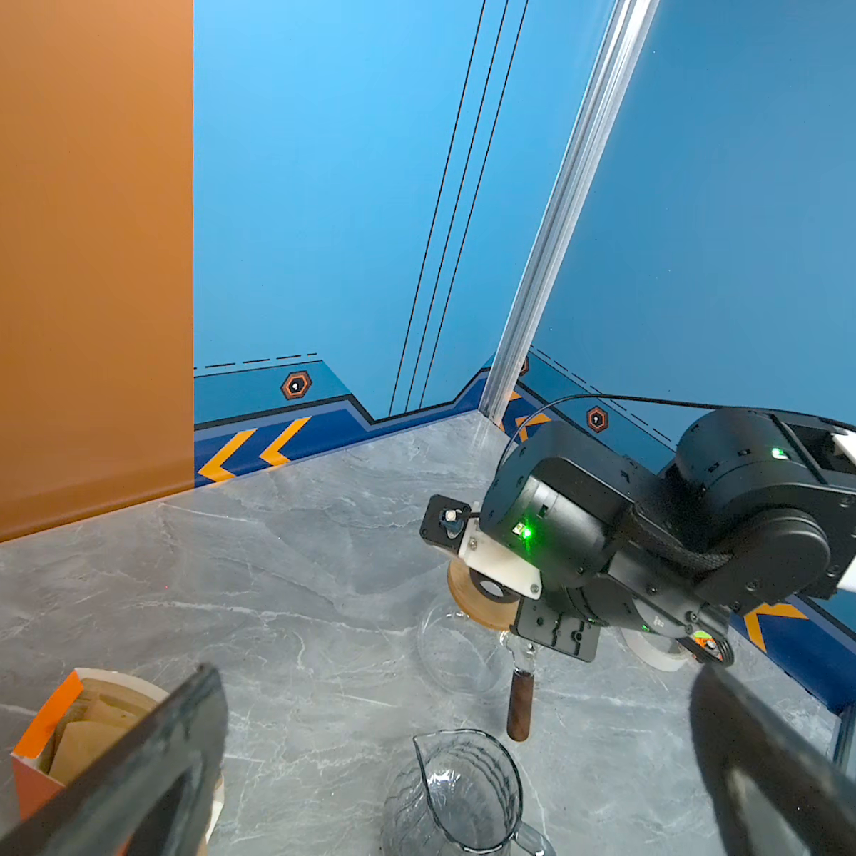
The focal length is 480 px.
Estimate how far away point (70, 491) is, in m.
0.544
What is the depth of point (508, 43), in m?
0.625
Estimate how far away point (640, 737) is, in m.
0.534
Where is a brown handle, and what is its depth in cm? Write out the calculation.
Position in the image: (523, 682)
Edge pixels: (517, 741), (523, 671)
Size in the image = √((523 - 517)² + (741 - 671)²) = 70 px
Actual size ≈ 6.6 cm
Distance = focal length · actual size / size in the image = 480 · 6.6 / 70 = 45.3 cm
